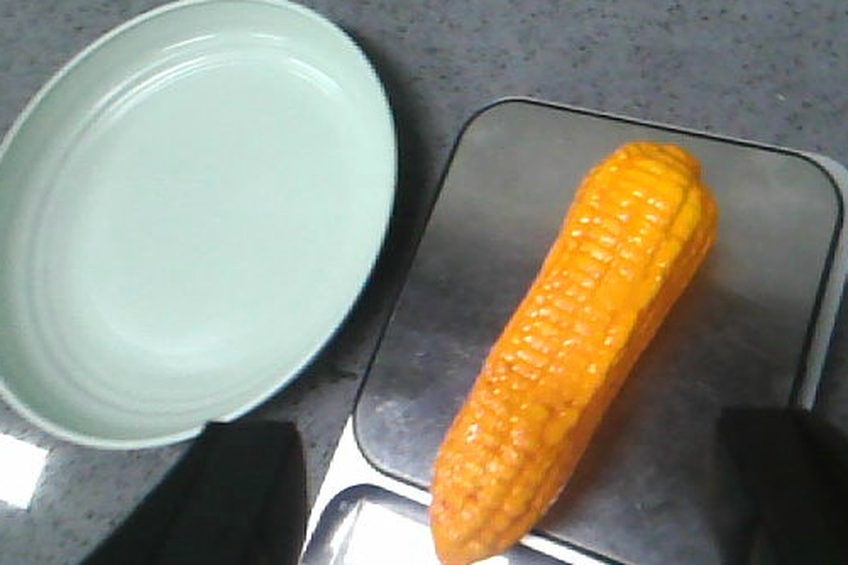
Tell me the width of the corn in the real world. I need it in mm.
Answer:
The estimated width of the corn is 38 millimeters.
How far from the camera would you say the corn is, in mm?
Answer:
The corn appears at a camera distance of 243 millimeters.
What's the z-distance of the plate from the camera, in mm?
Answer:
The distance from the camera to the plate is 381 millimeters.
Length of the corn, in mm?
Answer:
The actual length of the corn is close to 142 millimeters.
